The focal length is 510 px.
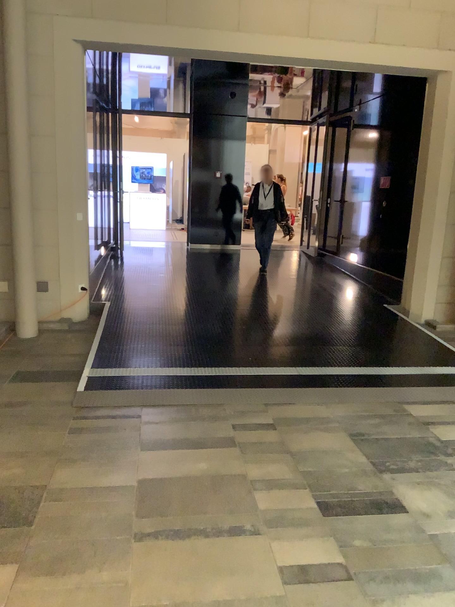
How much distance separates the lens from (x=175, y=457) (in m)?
2.95

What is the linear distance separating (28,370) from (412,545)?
10.6 ft

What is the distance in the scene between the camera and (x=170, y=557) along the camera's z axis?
2148 millimetres

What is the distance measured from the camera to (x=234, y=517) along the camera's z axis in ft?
7.97

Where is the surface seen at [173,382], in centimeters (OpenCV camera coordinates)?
(-45, 64, 408)

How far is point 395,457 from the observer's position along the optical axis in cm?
306

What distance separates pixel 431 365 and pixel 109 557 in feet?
11.4

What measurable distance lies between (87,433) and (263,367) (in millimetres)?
1735

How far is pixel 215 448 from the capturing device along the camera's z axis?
308 cm

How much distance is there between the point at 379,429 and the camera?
3.43 meters

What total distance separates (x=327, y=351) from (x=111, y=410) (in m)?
2.22

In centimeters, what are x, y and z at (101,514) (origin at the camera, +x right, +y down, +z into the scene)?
(-60, 101, 240)

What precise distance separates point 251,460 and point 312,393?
3.95ft

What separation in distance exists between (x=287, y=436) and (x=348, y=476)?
0.54 m

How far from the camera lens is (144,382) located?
4.04 meters

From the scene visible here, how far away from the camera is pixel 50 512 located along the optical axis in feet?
7.91

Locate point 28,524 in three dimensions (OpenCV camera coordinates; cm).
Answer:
(-92, 102, 232)

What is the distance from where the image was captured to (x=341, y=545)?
2266 mm
